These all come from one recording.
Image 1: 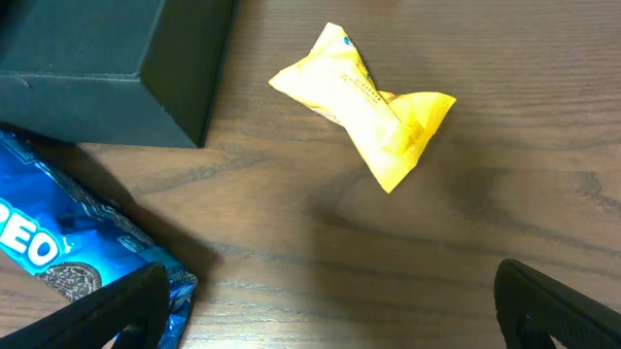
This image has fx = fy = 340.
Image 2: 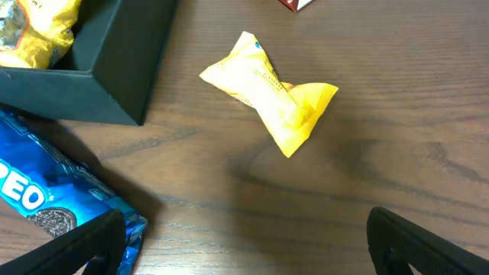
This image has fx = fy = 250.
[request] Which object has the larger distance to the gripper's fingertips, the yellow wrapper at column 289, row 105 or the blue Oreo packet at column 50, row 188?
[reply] The blue Oreo packet.
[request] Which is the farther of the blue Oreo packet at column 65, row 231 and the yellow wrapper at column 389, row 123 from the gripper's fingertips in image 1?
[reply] The blue Oreo packet.
